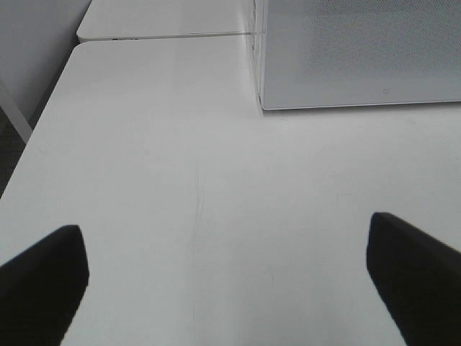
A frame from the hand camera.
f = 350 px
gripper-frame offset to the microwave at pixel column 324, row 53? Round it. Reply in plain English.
That's 0.13 m right, 0.03 m up and 0.37 m forward.
